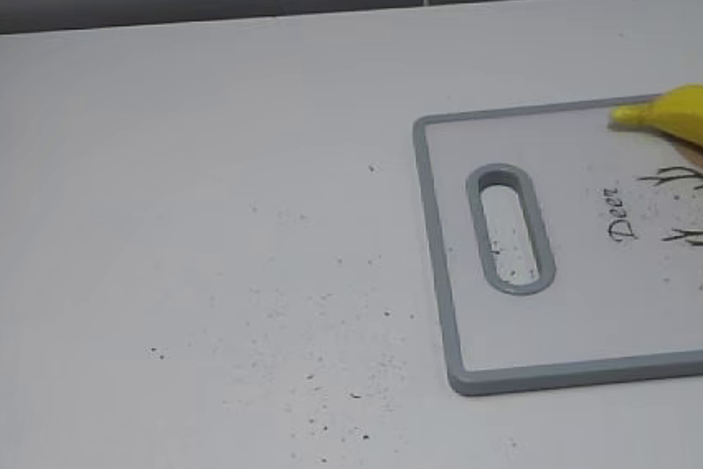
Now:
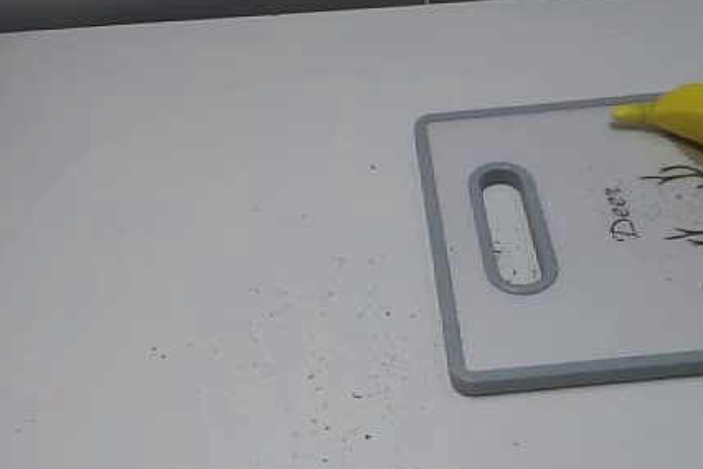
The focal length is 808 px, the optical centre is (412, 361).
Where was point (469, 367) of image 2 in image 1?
[467, 367]
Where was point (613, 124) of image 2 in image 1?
[610, 125]
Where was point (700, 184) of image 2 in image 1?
[698, 185]
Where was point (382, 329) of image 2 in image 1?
[380, 330]
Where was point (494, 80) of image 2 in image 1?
[492, 81]
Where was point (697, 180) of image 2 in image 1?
[694, 181]
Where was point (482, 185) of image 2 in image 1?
[481, 187]
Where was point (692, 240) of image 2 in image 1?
[689, 240]
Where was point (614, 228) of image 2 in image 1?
[612, 229]
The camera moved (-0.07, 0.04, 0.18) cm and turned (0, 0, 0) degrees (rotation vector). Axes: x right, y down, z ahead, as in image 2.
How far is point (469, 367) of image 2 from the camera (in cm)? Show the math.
In image 1: (467, 367)
Lens distortion: small
Corrected for the turn = (467, 367) rotated by (0, 0, 0) degrees = (467, 367)
Disparity in x = 467 - 469 = -2 px, too small to triangulate
Depth by eye: about 40.6 cm
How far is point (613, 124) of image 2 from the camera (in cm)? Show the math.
In image 1: (610, 125)
Lens distortion: small
Corrected for the turn = (610, 125) rotated by (0, 0, 0) degrees = (610, 125)
Disparity in x = 610 - 613 = -3 px, too small to triangulate
Depth by eye: about 52.2 cm
